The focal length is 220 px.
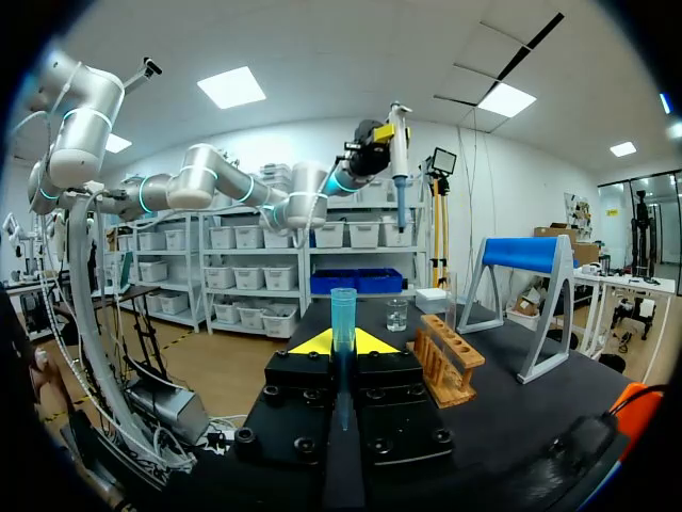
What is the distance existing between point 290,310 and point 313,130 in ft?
7.18

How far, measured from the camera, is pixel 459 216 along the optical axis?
8.456 ft

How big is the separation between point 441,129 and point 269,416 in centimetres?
330.5

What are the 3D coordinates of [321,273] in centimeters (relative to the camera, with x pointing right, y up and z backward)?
(-27.2, -26.6, -248.5)

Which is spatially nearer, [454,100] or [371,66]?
[371,66]

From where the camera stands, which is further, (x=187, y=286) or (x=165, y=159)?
(x=165, y=159)

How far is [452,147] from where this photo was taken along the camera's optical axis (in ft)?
8.42

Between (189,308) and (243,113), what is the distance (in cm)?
266.0

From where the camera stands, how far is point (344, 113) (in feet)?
8.15

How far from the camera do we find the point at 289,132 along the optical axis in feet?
8.47

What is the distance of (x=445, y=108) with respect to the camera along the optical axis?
7.121ft

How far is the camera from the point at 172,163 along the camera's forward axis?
2.57m

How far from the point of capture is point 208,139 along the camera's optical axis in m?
2.58

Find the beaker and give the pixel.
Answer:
[396, 314]

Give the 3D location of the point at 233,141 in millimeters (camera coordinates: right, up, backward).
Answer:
(-1555, 1504, -2589)

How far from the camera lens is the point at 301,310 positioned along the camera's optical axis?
2.10 metres

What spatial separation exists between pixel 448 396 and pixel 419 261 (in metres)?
2.34

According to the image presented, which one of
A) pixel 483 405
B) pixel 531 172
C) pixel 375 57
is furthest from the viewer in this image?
pixel 531 172
